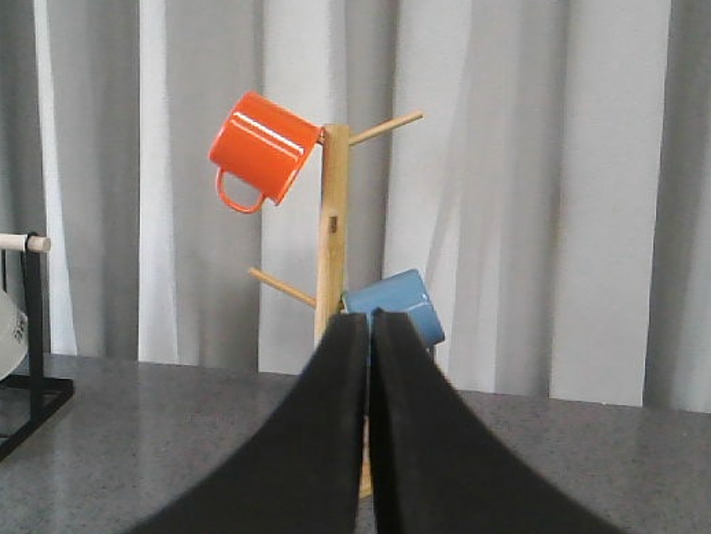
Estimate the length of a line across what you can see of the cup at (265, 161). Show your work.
Real size ≈ 6.5 cm
Endpoints: (218, 136), (294, 177)
Size in pixels = √((294 − 218)² + (177 − 136)²) = 86 px
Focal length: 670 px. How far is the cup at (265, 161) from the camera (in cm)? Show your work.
Distance from the camera = focal length × real size / size in pixels = 670 × 6.5 / 86 = 50.6 cm
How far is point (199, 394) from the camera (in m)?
0.681
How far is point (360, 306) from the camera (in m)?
0.542
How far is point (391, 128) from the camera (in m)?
0.530
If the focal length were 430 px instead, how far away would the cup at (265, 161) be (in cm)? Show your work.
Distance from the camera = focal length × real size / size in pixels = 430 × 6.5 / 86 = 32.5 cm
